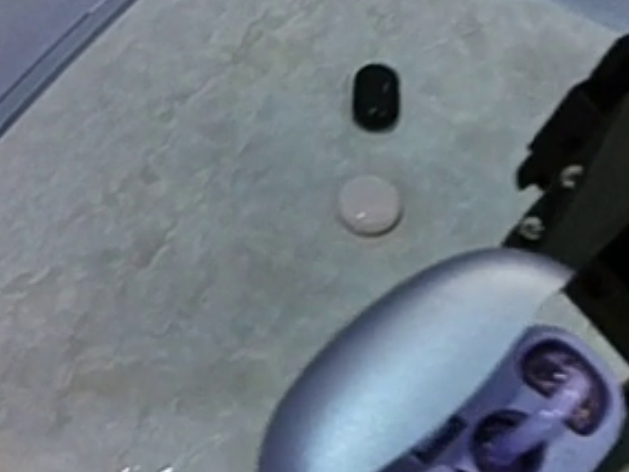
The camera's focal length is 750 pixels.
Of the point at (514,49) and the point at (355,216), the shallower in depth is the point at (355,216).
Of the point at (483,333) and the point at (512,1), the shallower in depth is the point at (483,333).
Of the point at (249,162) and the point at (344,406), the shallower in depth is the point at (344,406).
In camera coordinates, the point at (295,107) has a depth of sixty-four centimetres.
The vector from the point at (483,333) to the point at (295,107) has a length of fifty-four centimetres.
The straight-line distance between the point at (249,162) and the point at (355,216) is ten centimetres.
